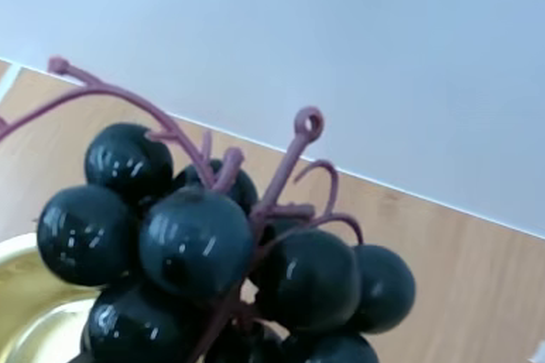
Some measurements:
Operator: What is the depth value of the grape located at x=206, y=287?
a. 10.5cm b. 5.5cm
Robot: a
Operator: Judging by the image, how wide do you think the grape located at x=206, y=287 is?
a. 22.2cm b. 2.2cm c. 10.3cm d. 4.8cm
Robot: b
